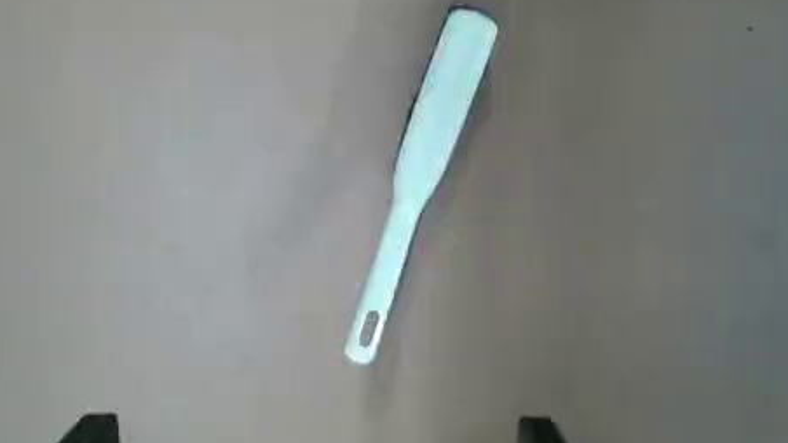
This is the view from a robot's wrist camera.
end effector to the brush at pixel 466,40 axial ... 35.9 cm
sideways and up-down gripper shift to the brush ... right: 8.1 cm; up: 12.9 cm
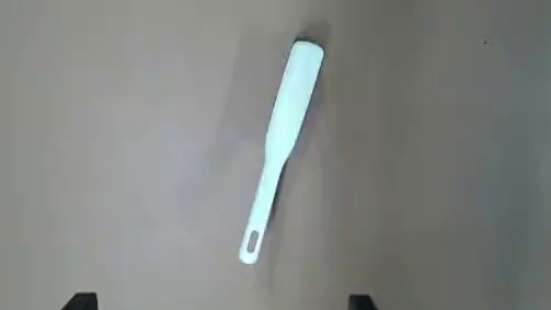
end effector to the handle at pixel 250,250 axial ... 37.2 cm
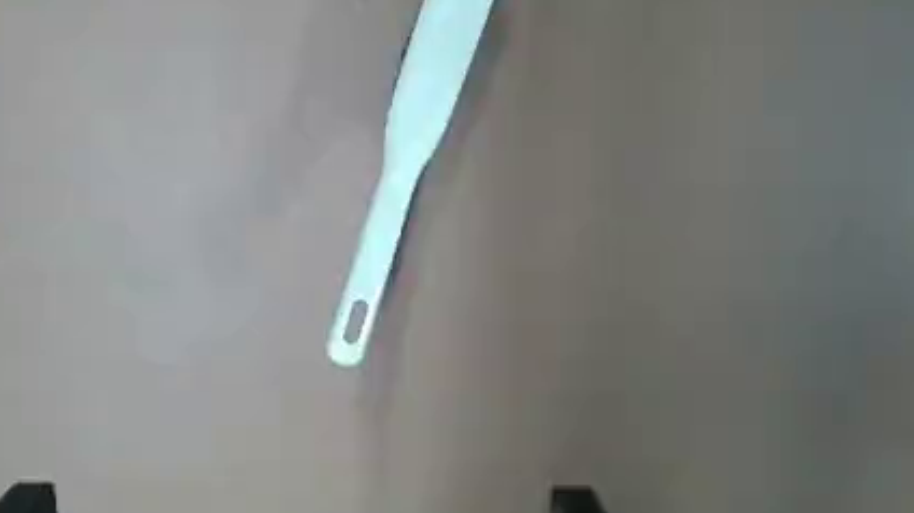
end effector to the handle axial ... 36.5 cm
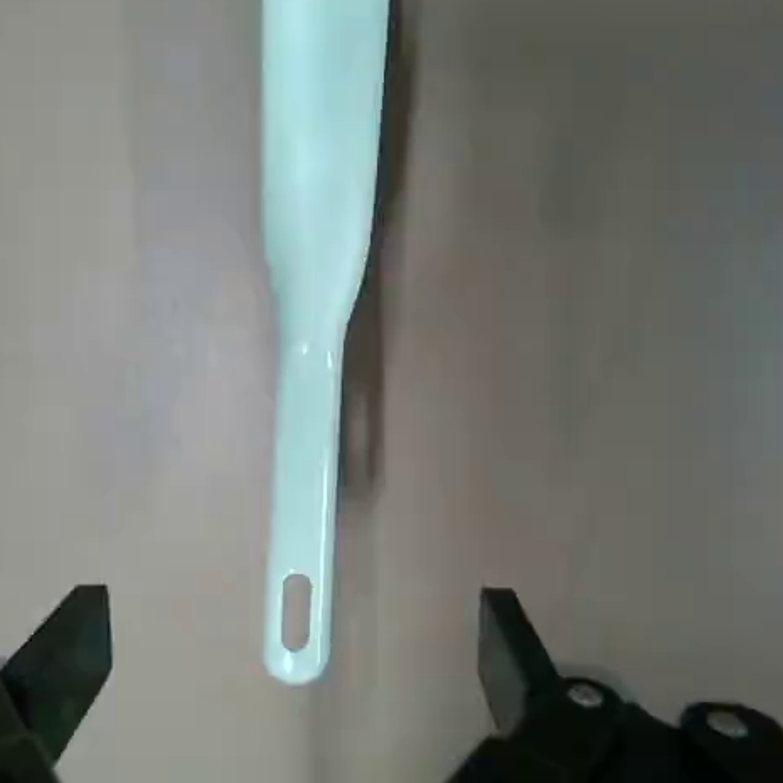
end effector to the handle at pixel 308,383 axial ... 7.5 cm
